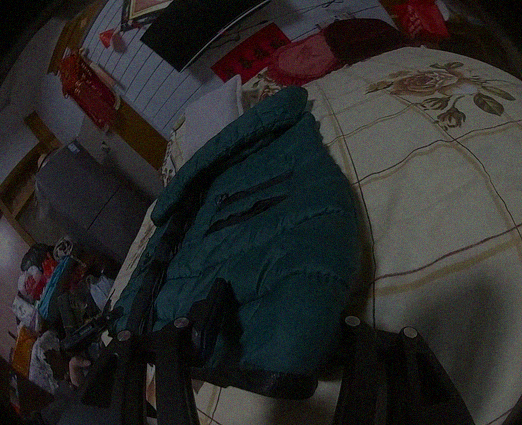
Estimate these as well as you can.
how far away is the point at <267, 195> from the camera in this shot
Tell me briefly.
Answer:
About 19.0 centimeters from the camera.
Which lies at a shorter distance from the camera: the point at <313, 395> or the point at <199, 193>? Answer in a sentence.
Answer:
The point at <313, 395> is nearer.
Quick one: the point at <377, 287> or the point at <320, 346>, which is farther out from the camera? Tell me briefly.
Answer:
The point at <377, 287>, I'd say.
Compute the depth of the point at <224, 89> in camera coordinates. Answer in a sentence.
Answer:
I'd say 81.1 centimeters.
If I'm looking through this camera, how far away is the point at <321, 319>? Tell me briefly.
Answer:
Roughly 7.2 centimeters.
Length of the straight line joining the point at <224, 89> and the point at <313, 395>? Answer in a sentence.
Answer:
It comes to 110.6 centimeters.
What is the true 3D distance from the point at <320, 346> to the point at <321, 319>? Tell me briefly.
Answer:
roughly 1.1 centimeters
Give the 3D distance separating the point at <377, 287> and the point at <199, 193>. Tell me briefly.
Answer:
Roughly 32.9 centimeters in a straight line.
